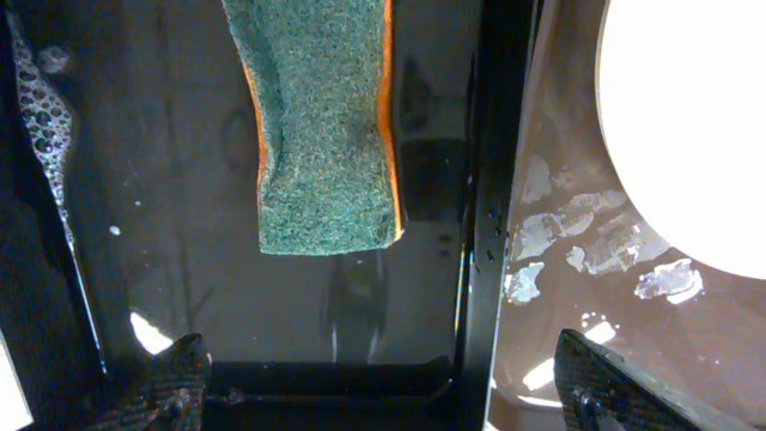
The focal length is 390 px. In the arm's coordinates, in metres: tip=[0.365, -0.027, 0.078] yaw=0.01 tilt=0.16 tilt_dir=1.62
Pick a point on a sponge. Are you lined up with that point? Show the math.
Sponge: pixel (315, 43)
Where the gripper would land: (383, 239)
Error right in the picture ≈ -0.022 m
Error up in the picture ≈ 0.076 m
Picture right, in the arm's axes = (cos(yaw), sin(yaw)) = (cos(0.01), sin(0.01)) = (1.000, 0.010)
Picture up, in the arm's axes = (-sin(yaw), cos(yaw)) = (-0.010, 1.000)
Move = error right · picture right + error up · picture up = -0.022 · (1.000, 0.010) + 0.076 · (-0.010, 1.000) = (-0.023, 0.076) m
Target = tip + move = (0.365, -0.027) + (-0.023, 0.076) = (0.342, 0.049) m
Length of the move = √((-0.023)² + 0.076²) = 0.079 m
Lined up (within 0.02 m)? 0.079 ≥ 0.02, so no
